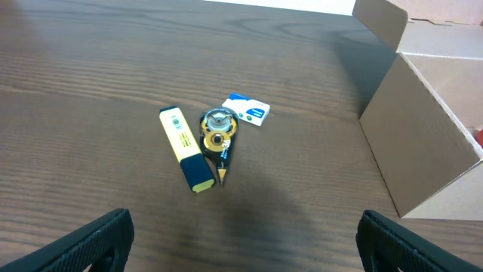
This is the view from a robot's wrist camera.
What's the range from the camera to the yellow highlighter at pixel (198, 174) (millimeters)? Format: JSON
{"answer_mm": 236}
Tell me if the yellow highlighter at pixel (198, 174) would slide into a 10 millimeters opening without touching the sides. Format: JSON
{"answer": false}
